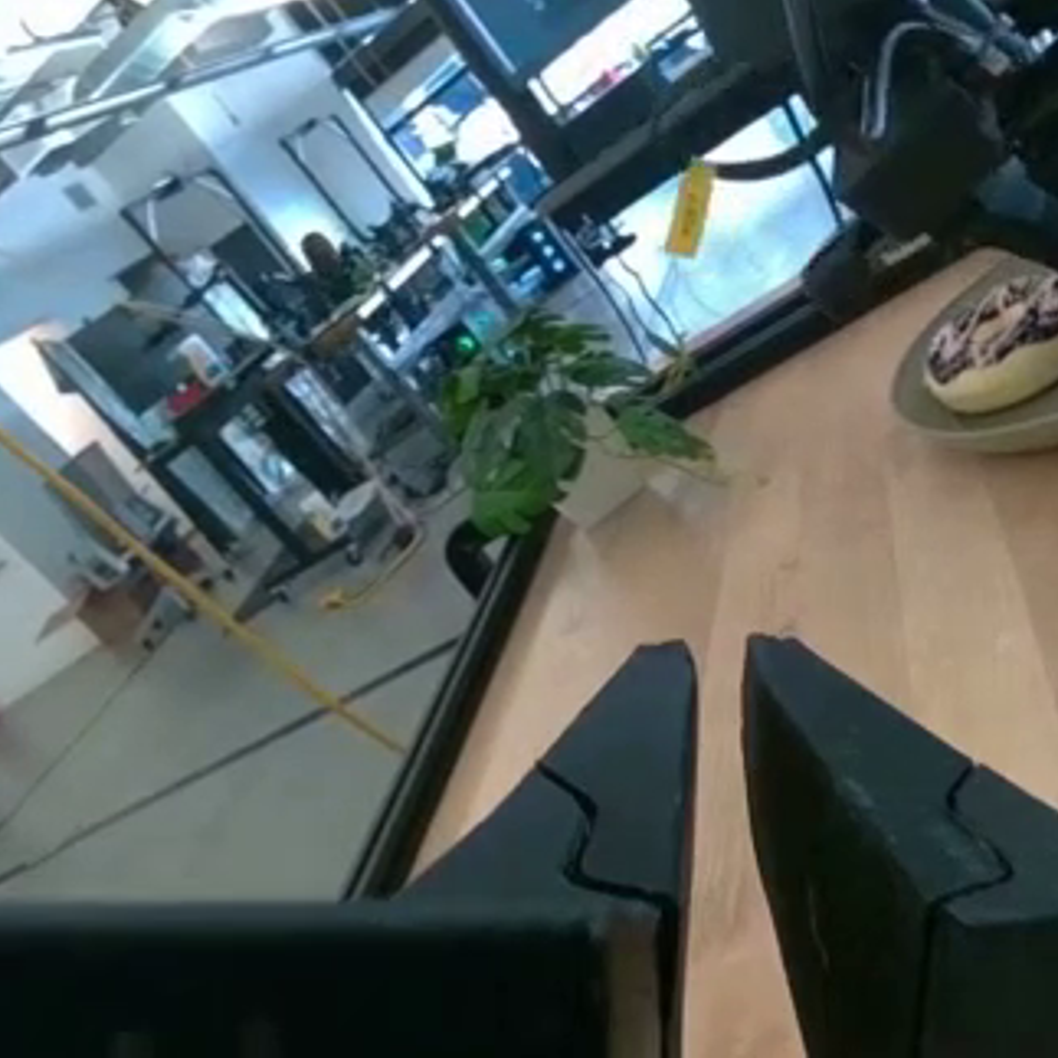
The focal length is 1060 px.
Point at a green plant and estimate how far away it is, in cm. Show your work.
Pixel: (545, 401)
Endpoints: (459, 448), (649, 376)
Size in pixels = √((649 − 459)² + (448 − 376)²) = 203 px
Actual size ≈ 12.5 cm
Depth = focal length × actual size / size in pixels = 1060 × 12.5 / 203 = 65.3 cm
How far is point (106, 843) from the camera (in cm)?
304.4
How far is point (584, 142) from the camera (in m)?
1.117
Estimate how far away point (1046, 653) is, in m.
0.334
